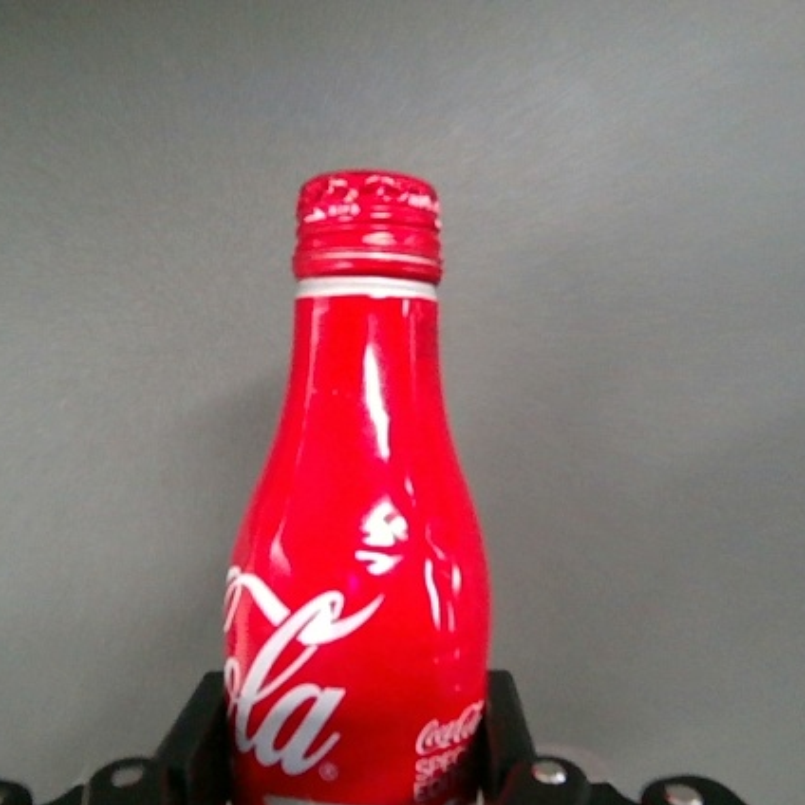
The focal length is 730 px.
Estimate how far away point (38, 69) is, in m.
0.235
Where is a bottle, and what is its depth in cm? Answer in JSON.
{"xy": [357, 612], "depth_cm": 11.9}
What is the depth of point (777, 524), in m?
0.273
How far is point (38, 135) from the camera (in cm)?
23.6
